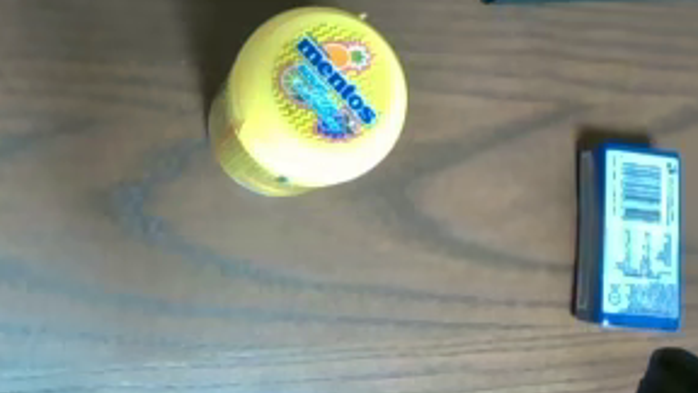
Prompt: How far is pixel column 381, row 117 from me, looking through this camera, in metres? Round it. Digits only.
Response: 0.24

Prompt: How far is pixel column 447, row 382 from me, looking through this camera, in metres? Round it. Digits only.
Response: 0.34

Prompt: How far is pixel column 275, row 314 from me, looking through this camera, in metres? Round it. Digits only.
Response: 0.32

